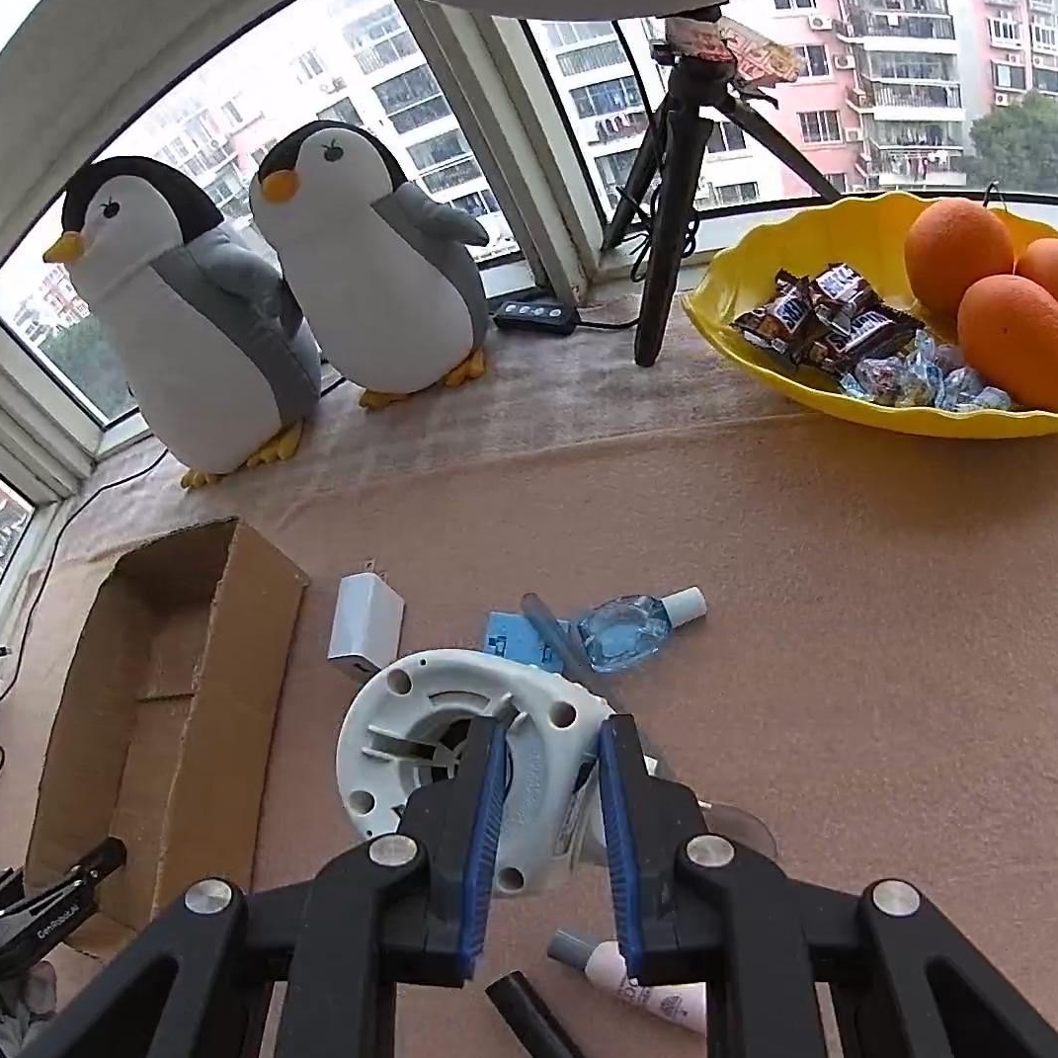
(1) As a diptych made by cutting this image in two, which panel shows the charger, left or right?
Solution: Left
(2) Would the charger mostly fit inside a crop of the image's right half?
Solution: No
